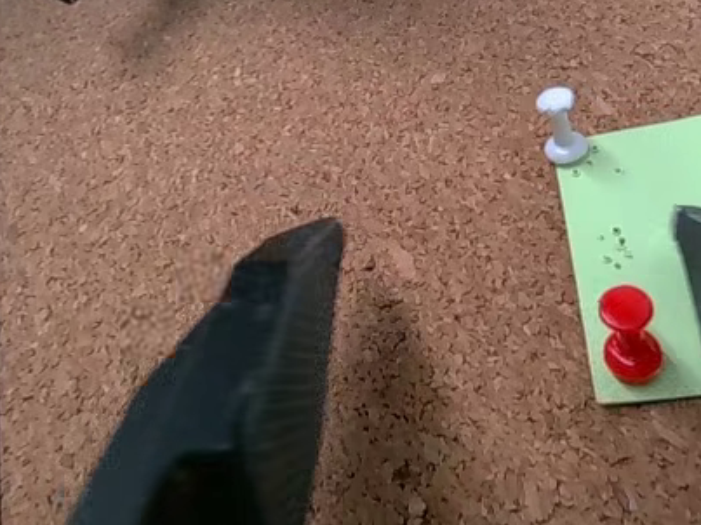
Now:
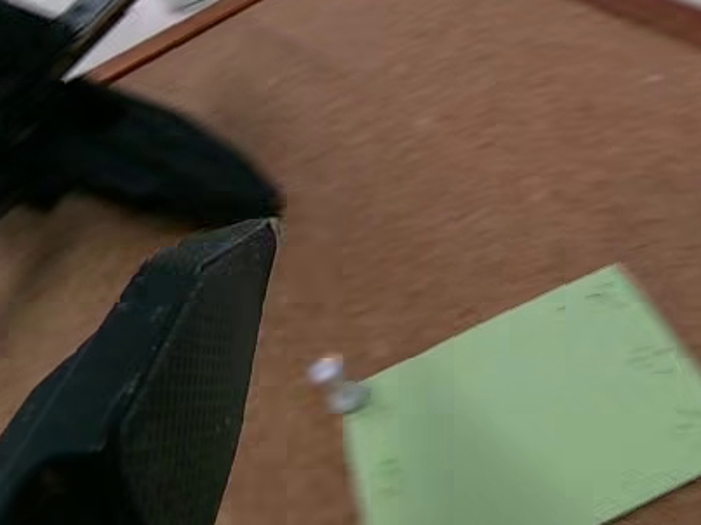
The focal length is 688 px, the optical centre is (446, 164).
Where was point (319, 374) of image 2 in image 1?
[548, 103]
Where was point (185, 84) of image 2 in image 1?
out of view
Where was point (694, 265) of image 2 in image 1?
out of view
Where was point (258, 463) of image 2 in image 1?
[449, 207]
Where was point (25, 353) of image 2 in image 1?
[156, 78]
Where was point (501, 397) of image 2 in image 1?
out of view
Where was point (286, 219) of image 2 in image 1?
out of view
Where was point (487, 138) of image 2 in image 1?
out of view
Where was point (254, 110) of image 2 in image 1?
out of view
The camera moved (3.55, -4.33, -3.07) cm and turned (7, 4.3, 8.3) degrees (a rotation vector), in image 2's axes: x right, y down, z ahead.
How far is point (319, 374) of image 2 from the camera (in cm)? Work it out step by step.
In image 1: (548, 103)
Lens distortion: small
With the camera's turn undone = (548, 103) rotated by (-7, -4.3, -8.3) degrees = (492, 177)
Shift in y = 177 - 374 = -197 px
Pixels from centre = 177 - 164 = 13 px
Depth = (focal length * move down - pixels from centre * move ahead) / shift = (688 * (-4.33) - 13 * (-3.07)) / (-197) = (-2979.04 - (-39.91)) / (-197) = -2939.13 / (-197) = 14.9 cm
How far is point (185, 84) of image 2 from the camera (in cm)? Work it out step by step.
In image 1: out of view, so can't triangulate
Depth ≈ 28.3 cm
